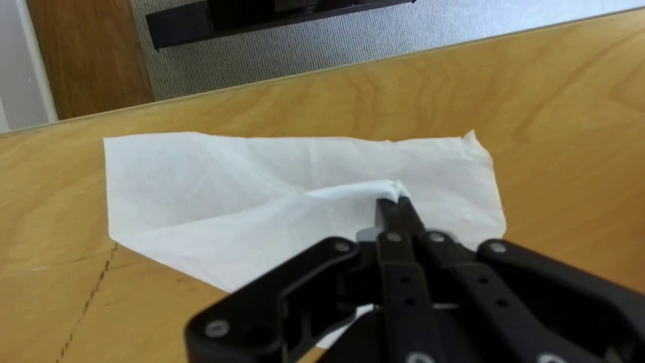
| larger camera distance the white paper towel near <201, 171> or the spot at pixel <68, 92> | spot at pixel <68, 92> |
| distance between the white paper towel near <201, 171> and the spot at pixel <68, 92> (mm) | 922 |
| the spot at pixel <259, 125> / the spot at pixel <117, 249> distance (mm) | 96 |
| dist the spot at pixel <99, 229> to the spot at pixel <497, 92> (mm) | 231 |
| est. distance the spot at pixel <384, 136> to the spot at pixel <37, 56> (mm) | 1008 |
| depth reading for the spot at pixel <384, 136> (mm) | 208 |
